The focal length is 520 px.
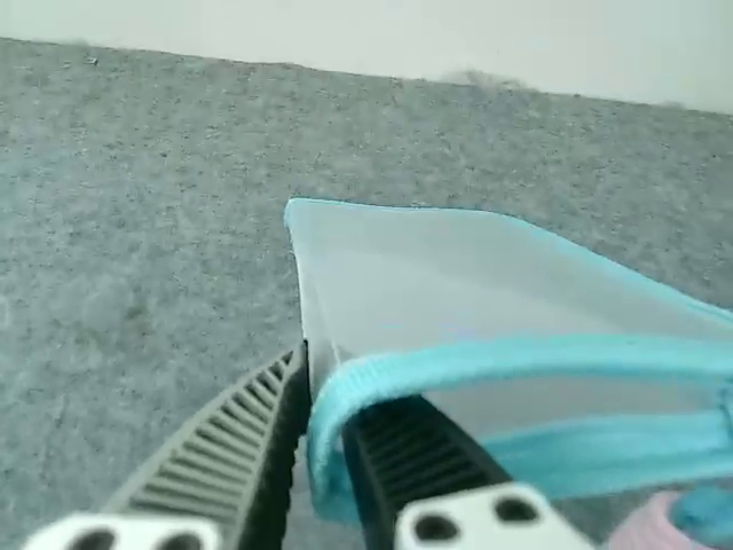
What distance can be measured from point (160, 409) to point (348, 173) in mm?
162

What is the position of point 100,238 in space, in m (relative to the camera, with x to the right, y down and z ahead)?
(-0.132, -0.019, 0.259)

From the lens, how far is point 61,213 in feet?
0.877

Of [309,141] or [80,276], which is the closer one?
[80,276]

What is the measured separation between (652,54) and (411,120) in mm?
162

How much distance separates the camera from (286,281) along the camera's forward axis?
251mm

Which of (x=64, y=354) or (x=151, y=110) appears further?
(x=151, y=110)

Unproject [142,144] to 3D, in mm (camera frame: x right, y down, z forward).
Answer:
(-130, -77, 302)

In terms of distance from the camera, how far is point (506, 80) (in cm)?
35.7

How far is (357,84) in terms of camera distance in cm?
35.4

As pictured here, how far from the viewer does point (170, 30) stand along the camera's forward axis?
35.4cm

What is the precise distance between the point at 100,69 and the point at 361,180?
7.81 inches

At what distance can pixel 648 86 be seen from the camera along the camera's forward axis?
1.155 ft

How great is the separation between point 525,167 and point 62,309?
259mm

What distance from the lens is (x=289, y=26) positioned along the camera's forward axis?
0.347m

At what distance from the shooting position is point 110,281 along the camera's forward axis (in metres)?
0.245

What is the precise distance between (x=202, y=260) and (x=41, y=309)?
0.072m

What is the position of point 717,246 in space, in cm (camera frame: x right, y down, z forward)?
(19.3, -1.7, 28.4)

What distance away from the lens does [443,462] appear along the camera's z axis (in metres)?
0.090
